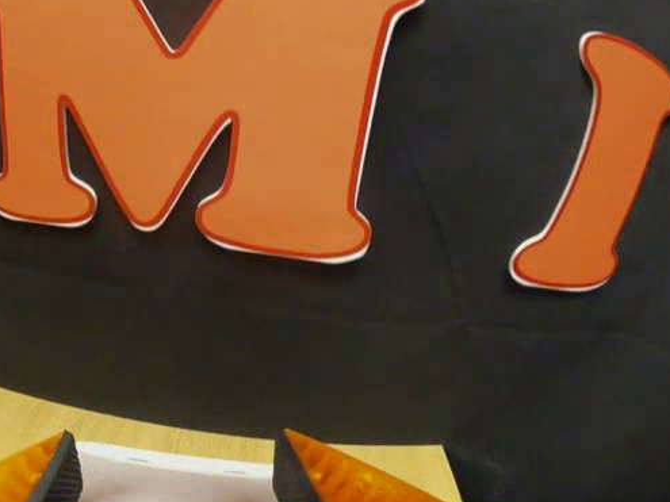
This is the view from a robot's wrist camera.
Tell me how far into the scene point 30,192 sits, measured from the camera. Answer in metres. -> Roughly 0.303 metres.
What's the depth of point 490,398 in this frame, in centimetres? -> Depth: 53.8 centimetres.
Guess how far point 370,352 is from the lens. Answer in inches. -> The camera is 17.8 inches from point 370,352.
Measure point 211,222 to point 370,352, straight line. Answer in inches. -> 9.2 inches
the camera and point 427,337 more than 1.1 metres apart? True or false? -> false
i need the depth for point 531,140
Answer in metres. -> Estimated at 0.335 metres.
